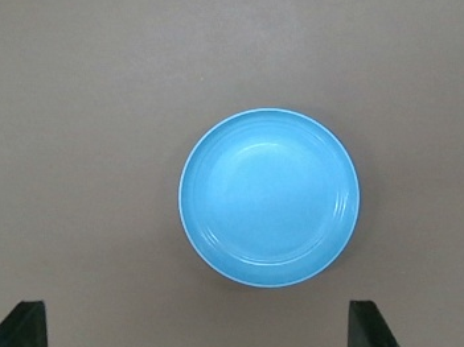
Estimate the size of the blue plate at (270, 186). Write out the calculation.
Actual size ~ 19.6 cm
Edge pixels: (205, 260), (332, 134)
Size in pixels = sqrt((332 - 205)**2 + (260 - 134)**2) = 179 px
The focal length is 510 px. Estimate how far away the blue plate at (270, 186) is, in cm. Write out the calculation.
Distance = focal length * actual size / size in pixels = 510 * 19.6 / 179 = 55.8 cm
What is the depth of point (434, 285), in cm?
57.9
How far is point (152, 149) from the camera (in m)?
0.584
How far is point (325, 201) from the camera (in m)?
0.572
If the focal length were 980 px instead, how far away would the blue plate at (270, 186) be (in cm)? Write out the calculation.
Distance = focal length * actual size / size in pixels = 980 * 19.6 / 179 = 107.3 cm
